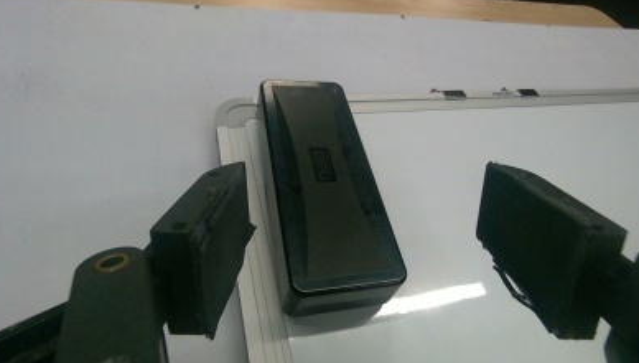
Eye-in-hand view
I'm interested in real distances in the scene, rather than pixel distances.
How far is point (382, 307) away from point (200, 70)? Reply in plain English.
Roughly 20.3 cm.

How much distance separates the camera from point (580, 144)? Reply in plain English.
Around 27.3 cm.

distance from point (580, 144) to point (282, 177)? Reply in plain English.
Estimated: 24.8 cm.

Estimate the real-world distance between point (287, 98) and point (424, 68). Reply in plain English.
I get 16.7 cm.

